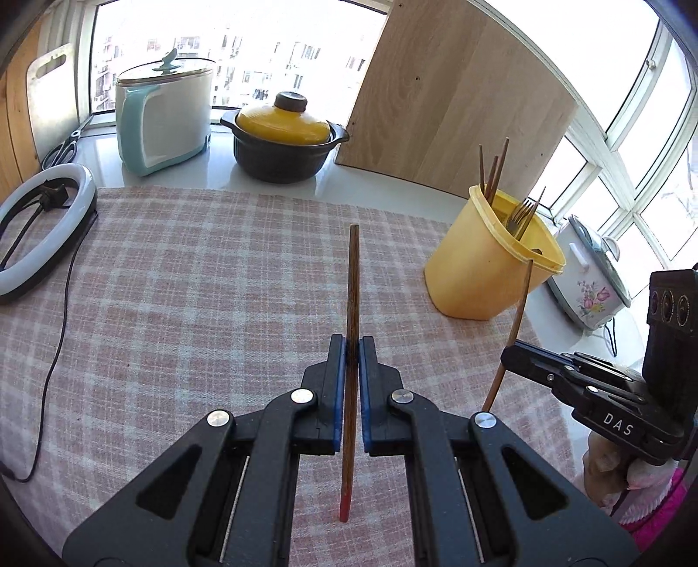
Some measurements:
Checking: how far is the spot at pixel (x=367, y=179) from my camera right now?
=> The camera sees the spot at pixel (x=367, y=179) at a depth of 18.7 inches.
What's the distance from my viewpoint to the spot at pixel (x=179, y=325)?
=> The range from the camera to the spot at pixel (x=179, y=325) is 8.1 inches.
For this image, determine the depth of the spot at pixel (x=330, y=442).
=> The spot at pixel (x=330, y=442) is at a depth of 2.5 inches.
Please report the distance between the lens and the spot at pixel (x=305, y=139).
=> Relative to the camera, the spot at pixel (x=305, y=139) sits at a depth of 13.0 inches.
